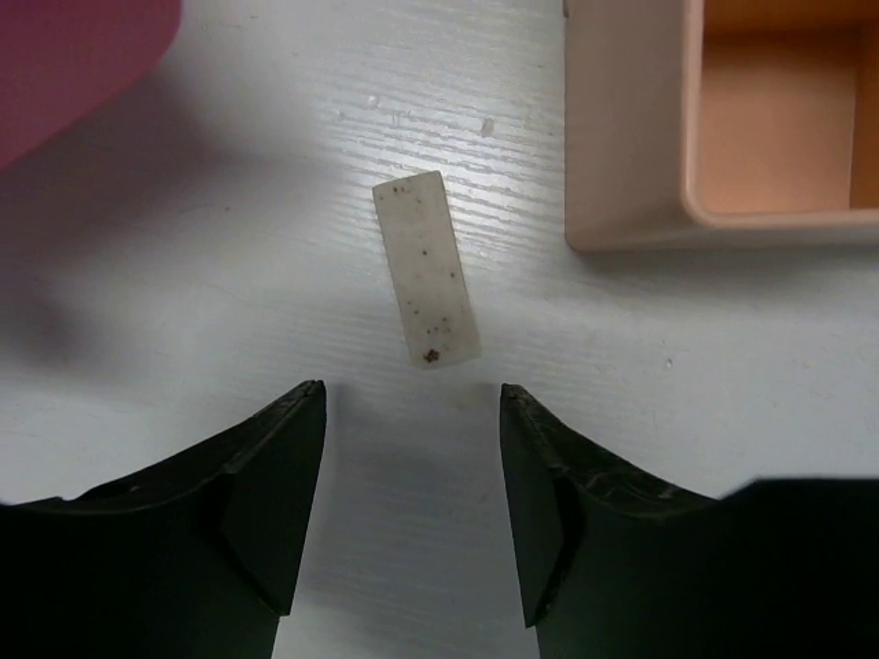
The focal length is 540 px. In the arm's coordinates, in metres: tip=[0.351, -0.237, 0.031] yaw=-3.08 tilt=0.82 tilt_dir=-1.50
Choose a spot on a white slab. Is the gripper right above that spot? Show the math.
White slab: at (441, 332)
Where the gripper would land: (413, 384)
Offset right in the picture ≈ 0.009 m
Offset up in the picture ≈ 0.016 m
Picture right, in the arm's axes = (cos(yaw), sin(yaw)) = (cos(-3.08), sin(-3.08)) = (-0.998, -0.062)
Picture up, in the arm's axes = (-sin(yaw), cos(yaw)) = (0.062, -0.998)
Move = offset right · picture right + offset up · picture up = 0.009 · (-0.998, -0.062) + 0.016 · (0.062, -0.998) = (-0.008, -0.017) m
Target = tip + move = (0.351, -0.237) + (-0.008, -0.017) = (0.343, -0.254) m
Length of the move = √((-0.008)² + (-0.017)²) = 0.019 m
Lined up (within 0.02 m)? 0.019 < 0.02, so yes
